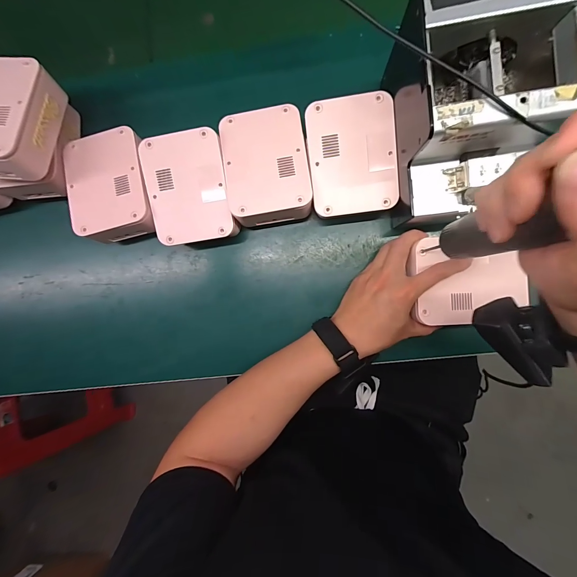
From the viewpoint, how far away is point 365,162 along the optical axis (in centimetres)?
34.0

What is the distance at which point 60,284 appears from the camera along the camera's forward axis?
430 mm

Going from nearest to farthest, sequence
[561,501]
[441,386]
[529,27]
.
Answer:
[529,27] < [441,386] < [561,501]

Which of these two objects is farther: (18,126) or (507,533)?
(507,533)

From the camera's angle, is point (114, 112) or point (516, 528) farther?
point (516, 528)

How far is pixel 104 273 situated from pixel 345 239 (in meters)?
0.344

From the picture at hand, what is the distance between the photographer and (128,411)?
1.185 meters

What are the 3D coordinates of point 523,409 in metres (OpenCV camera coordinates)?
(0.883, 0.454, 1.120)

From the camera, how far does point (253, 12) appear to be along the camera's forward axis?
396 millimetres

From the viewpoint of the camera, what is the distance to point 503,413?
1.152 metres

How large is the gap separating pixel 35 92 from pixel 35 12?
51.0 centimetres

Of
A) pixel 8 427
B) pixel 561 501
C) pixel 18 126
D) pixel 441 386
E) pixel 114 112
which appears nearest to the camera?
pixel 18 126

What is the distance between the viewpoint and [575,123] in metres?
0.135

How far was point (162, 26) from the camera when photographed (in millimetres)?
416

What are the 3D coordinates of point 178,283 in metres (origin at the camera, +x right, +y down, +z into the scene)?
(-0.154, -0.007, 0.417)

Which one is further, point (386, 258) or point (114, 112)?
point (114, 112)

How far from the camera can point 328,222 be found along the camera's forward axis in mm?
392

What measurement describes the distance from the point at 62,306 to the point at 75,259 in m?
0.082

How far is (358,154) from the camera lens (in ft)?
1.112

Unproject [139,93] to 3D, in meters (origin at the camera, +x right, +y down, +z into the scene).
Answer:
(-0.213, -0.279, 0.426)

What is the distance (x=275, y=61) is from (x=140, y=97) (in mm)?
199

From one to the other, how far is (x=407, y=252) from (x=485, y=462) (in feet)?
4.048

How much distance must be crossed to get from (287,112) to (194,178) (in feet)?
0.443
